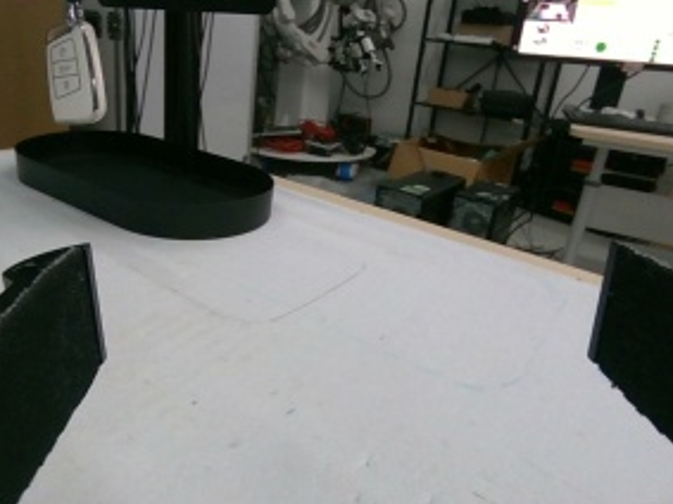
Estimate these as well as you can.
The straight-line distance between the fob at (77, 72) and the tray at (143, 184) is 19 centimetres.
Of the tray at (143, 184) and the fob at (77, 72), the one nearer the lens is the fob.
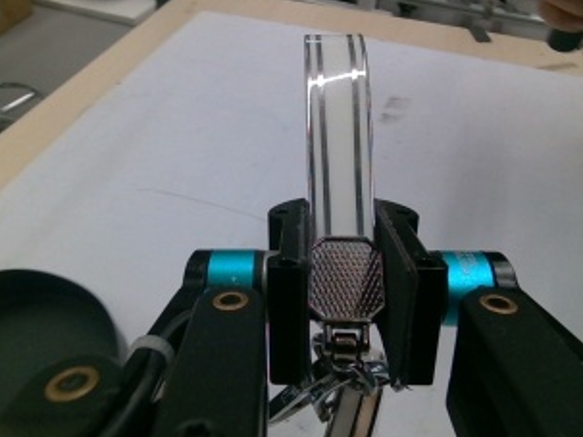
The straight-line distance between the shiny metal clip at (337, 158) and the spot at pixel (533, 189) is 33 centimetres.
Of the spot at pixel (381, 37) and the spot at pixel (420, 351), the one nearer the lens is the spot at pixel (420, 351).
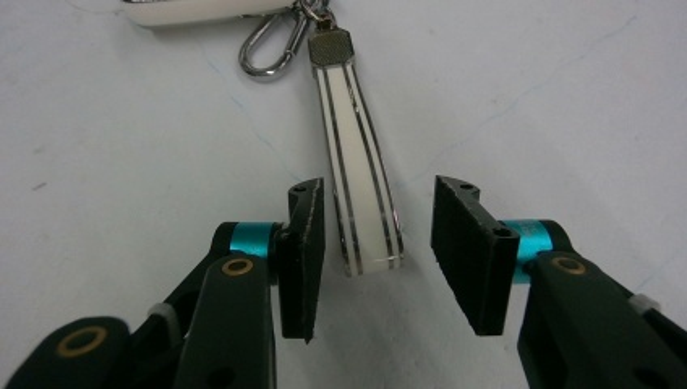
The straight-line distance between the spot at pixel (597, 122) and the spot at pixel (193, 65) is 16 centimetres.
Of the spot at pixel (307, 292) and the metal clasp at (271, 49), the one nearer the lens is the spot at pixel (307, 292).
